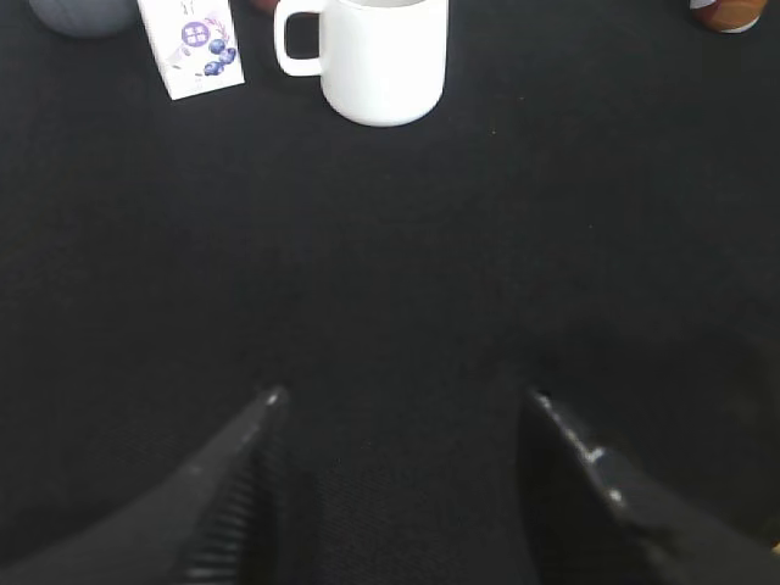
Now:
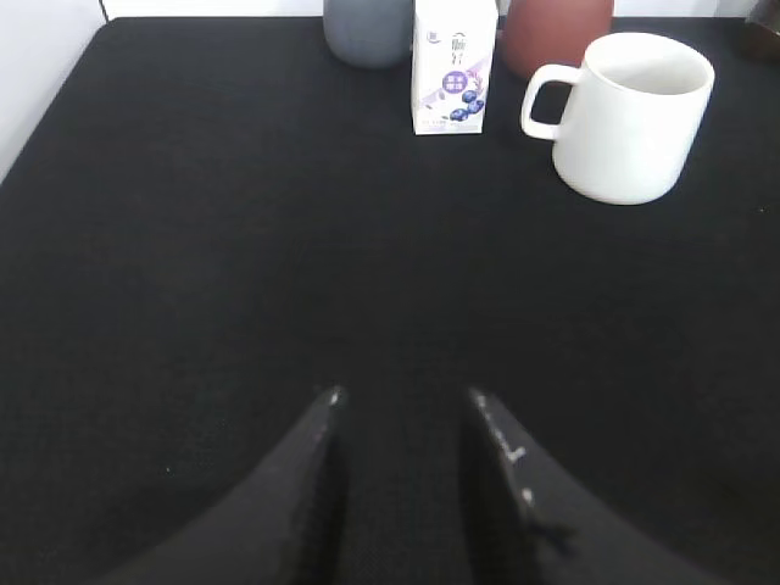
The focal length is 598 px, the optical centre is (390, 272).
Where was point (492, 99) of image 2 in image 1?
[244, 43]
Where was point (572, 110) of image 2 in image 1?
[325, 40]
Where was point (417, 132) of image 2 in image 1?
[173, 97]
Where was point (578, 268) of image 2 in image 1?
[376, 199]
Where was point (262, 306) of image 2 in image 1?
[47, 341]
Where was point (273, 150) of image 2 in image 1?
[8, 158]
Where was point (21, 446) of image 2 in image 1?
out of view
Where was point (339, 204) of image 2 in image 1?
[106, 199]
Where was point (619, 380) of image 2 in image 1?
[439, 296]
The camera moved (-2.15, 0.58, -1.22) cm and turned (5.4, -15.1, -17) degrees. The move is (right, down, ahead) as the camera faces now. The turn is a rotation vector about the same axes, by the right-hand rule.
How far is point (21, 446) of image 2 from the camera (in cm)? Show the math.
Match in image 1: out of view, so can't triangulate
Depth by eye ≈ 29.5 cm
